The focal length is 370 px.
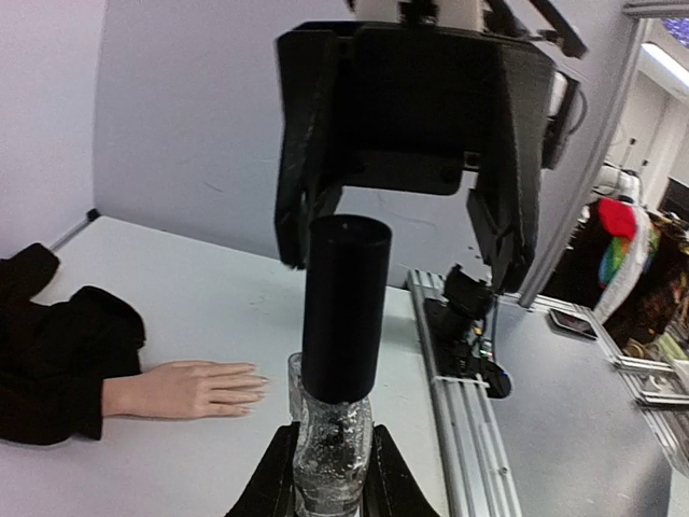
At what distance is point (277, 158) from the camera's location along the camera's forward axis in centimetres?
68.4

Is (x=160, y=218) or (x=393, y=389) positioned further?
(x=160, y=218)

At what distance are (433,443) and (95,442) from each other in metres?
0.424

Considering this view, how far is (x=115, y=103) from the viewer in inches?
24.83

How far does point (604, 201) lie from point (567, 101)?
112.2 centimetres

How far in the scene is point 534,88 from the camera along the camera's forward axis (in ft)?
0.304

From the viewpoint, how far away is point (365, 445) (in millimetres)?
72

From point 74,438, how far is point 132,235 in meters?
0.467

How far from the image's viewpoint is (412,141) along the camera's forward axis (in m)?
0.134

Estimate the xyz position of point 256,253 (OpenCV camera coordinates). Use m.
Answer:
(-0.169, 0.005, 0.779)

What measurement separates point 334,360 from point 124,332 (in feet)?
1.600

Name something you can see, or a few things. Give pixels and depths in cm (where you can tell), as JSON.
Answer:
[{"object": "small clear bottle", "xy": [332, 458]}, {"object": "tall black cap", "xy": [345, 307], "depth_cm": 6.2}]

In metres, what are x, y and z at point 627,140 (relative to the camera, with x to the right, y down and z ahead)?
(4.006, -1.522, 3.770)

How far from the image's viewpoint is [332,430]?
0.231ft

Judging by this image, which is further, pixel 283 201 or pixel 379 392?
pixel 379 392

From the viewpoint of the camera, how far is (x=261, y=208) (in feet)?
2.398

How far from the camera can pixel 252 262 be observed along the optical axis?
0.716m

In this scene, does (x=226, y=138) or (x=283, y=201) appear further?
(x=226, y=138)
